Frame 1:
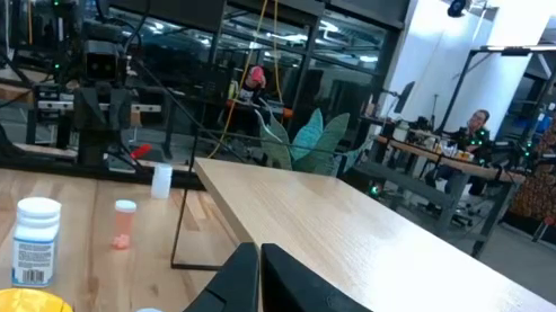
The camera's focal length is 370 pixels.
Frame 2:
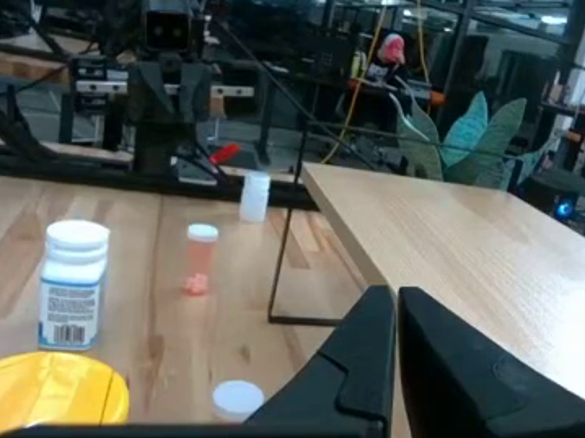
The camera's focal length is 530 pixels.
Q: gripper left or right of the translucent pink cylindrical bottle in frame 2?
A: right
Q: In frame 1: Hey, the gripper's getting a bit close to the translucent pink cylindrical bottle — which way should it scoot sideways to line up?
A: left
